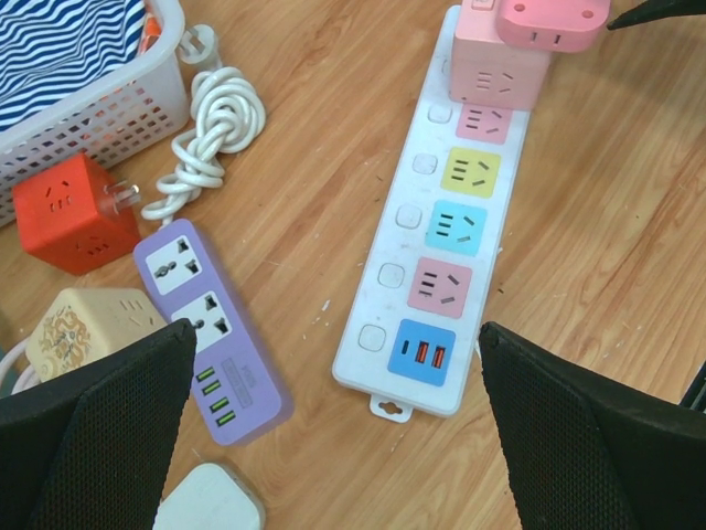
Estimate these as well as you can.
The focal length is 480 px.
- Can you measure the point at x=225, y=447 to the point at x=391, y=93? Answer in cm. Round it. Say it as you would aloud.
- Thirty centimetres
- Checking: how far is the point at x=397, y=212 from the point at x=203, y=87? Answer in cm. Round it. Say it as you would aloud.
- Eighteen centimetres
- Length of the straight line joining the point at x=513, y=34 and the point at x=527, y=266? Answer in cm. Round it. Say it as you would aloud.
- Fourteen centimetres
